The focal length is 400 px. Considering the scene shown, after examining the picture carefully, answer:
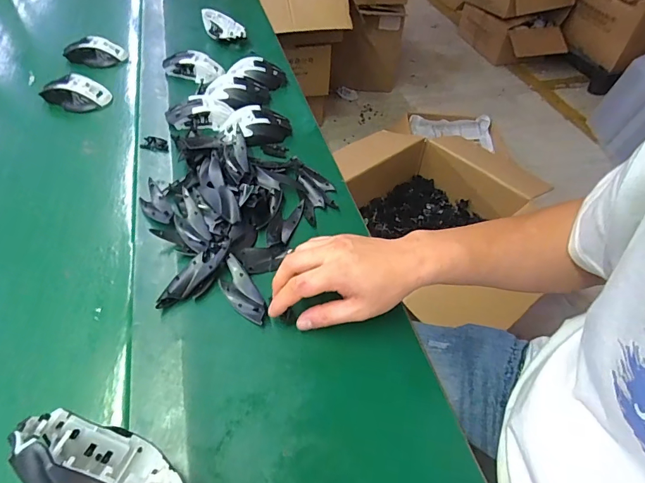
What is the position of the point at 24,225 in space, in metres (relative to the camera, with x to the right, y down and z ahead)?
(-0.388, -0.021, 0.525)

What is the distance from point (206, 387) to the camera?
393mm

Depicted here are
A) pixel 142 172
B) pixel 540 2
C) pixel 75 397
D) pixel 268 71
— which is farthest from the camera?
pixel 540 2

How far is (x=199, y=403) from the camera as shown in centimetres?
38.2

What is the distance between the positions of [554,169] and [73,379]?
187.6 cm

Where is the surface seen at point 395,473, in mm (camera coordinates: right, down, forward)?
(65, 207, 361)

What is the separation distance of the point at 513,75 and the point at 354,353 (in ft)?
7.100

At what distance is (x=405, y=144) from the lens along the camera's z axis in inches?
47.16

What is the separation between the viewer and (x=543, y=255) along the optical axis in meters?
0.440

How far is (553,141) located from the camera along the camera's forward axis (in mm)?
1803

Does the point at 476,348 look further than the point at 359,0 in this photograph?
No

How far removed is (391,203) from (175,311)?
881mm

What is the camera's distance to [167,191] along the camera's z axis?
552 millimetres

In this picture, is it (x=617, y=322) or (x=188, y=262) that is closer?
(x=617, y=322)

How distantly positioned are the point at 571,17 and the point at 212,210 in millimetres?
2171

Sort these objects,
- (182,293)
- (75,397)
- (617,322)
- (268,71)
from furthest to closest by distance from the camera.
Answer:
1. (268,71)
2. (182,293)
3. (75,397)
4. (617,322)

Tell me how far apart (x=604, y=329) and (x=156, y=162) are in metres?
0.586

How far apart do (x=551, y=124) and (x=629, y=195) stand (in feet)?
5.999

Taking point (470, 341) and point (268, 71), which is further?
point (268, 71)

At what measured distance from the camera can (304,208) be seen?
1.864 ft

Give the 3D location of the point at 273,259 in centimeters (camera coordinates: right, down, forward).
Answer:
(-6.1, 2.2, 49.9)

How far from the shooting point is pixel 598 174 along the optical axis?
1.678m

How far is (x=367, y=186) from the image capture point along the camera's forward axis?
123.9 cm
